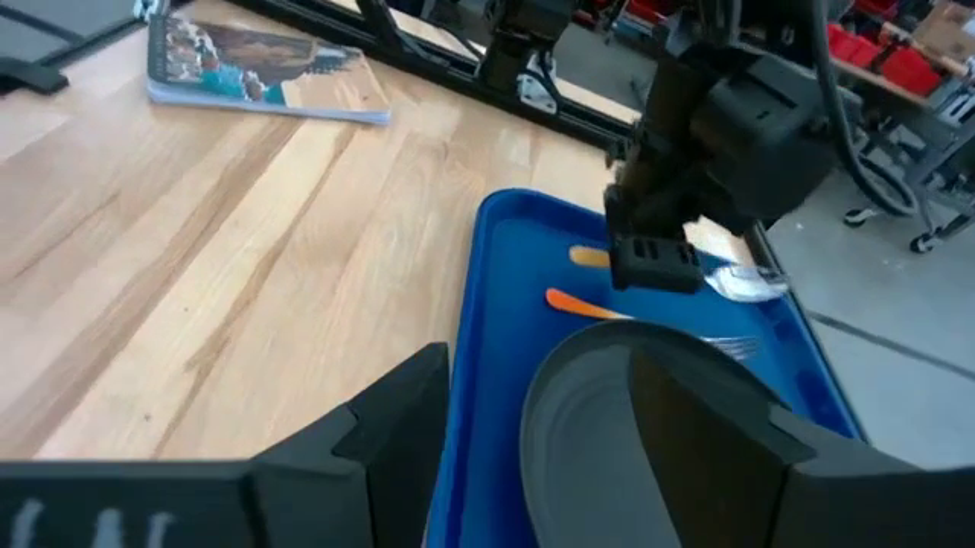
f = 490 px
What forward advance puts the fingertips level with the fork at [742, 344]? Roughly is fine.

32 cm

Need the left-right offset of the fork at [742, 344] wrt the fingertips. Roughly is fine.

right: 23 cm

How far ahead of the fingertips is the tray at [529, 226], measured along the gripper's pointing direction? Roughly is fine.

36 cm

